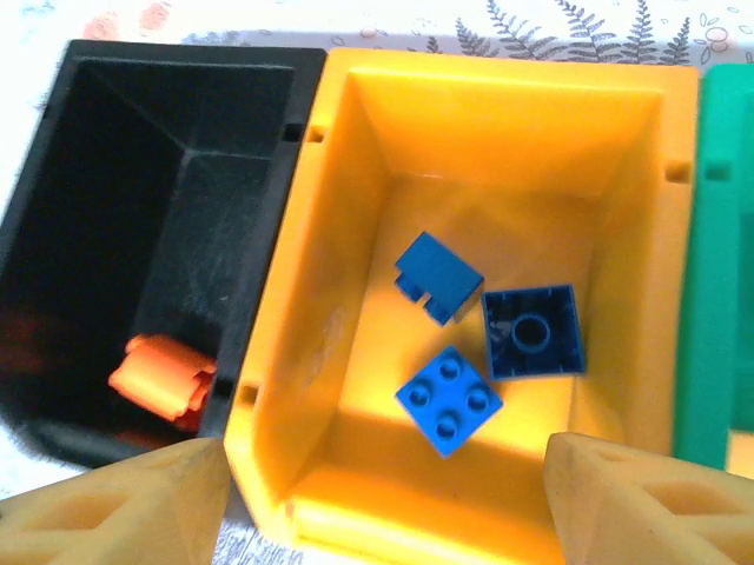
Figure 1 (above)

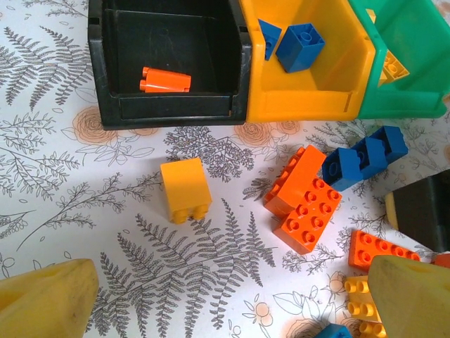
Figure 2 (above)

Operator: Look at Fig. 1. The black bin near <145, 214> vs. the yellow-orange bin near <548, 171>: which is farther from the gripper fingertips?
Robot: The black bin.
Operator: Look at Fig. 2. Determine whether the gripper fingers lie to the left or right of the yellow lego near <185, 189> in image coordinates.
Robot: Right.
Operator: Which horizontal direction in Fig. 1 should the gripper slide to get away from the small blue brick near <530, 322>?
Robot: Left.
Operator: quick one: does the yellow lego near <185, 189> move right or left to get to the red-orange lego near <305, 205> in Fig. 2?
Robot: Right.
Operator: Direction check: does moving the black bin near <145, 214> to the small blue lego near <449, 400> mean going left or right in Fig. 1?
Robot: Right.
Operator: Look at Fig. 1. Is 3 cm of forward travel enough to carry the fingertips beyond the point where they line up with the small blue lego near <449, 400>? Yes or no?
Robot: No.
